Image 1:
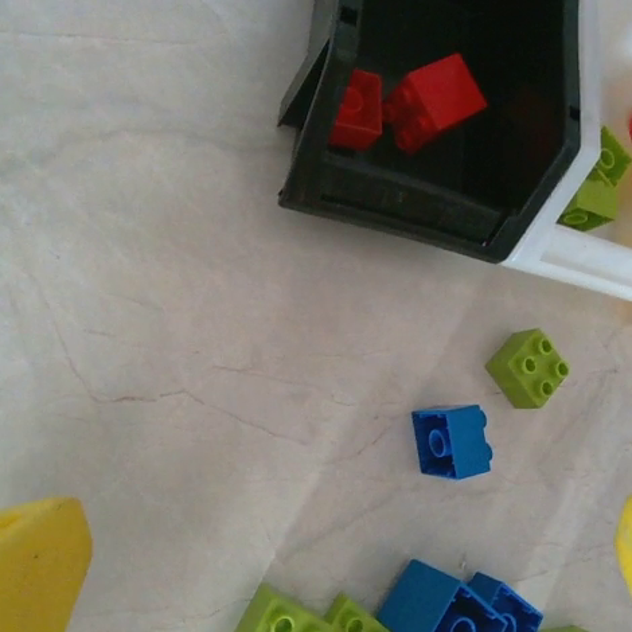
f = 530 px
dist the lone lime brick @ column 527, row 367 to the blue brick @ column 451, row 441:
70 mm
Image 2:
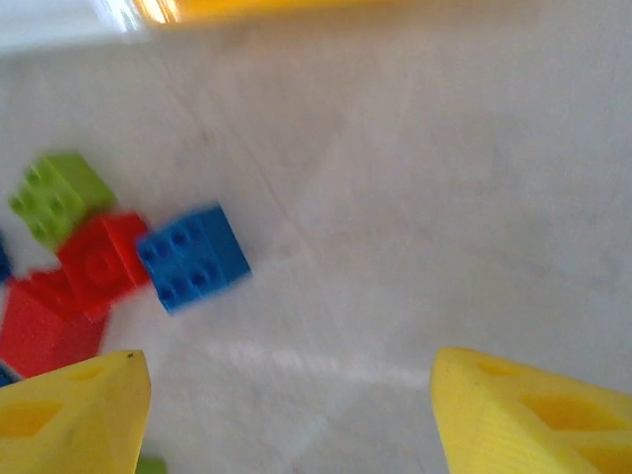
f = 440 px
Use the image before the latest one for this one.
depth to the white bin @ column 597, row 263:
284 mm
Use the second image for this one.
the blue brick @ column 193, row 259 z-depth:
161 mm
